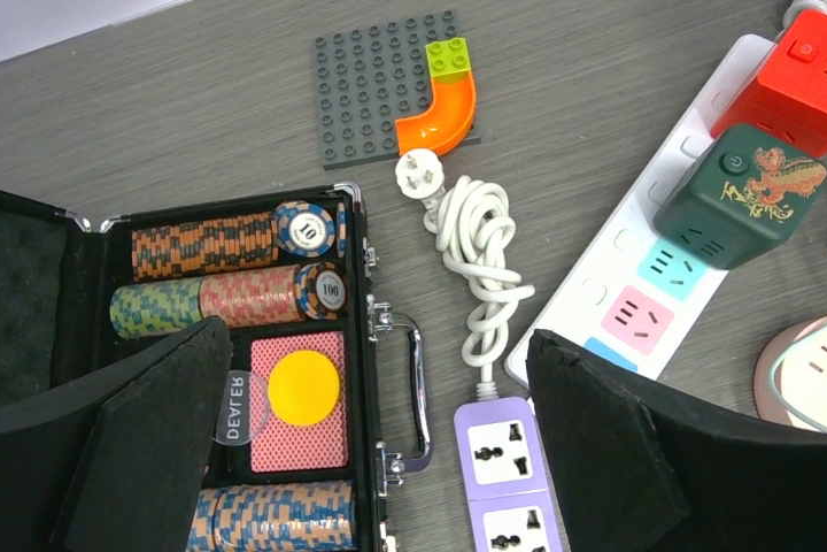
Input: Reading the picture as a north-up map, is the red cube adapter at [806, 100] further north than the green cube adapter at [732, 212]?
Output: yes
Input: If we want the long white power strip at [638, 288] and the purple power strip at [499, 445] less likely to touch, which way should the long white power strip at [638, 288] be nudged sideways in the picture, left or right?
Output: right
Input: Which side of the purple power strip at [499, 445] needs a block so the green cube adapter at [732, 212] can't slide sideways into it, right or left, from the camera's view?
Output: right
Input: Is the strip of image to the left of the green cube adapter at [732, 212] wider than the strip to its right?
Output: yes
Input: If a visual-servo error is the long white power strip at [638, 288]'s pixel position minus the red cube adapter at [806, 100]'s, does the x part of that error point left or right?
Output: left
